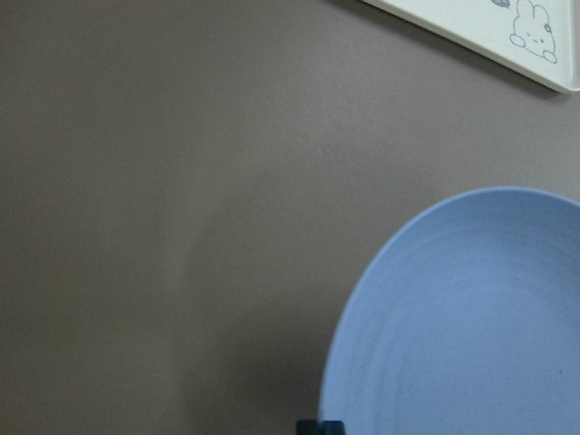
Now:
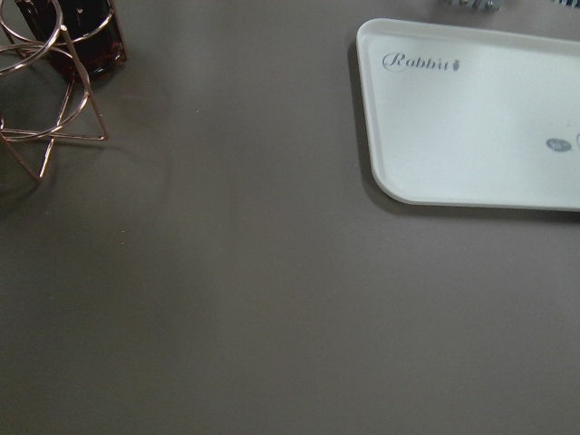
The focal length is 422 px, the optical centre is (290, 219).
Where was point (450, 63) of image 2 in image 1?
out of view
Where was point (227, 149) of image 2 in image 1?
out of view
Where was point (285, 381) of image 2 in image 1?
[137, 101]
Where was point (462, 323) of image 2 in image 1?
[348, 114]
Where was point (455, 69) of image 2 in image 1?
out of view
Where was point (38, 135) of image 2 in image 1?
out of view
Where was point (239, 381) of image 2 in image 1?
[81, 84]
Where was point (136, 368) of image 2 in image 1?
out of view
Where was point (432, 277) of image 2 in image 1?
[332, 64]
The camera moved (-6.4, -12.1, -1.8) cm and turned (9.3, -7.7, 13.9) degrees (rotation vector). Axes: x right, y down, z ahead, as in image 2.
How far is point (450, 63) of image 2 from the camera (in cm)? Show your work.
In image 1: out of view, so can't triangulate
Depth: about 45.4 cm
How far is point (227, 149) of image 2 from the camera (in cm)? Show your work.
In image 1: out of view, so can't triangulate
Depth: about 36.7 cm
